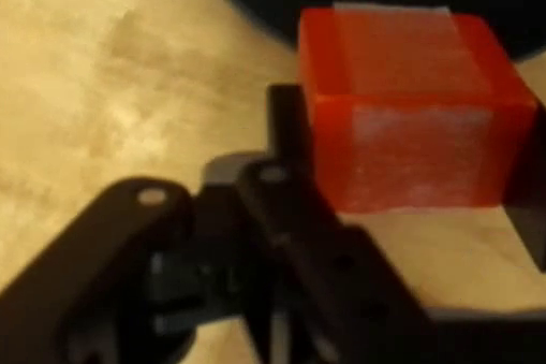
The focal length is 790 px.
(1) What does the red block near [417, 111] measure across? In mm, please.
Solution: 44
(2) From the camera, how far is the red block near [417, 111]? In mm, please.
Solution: 145
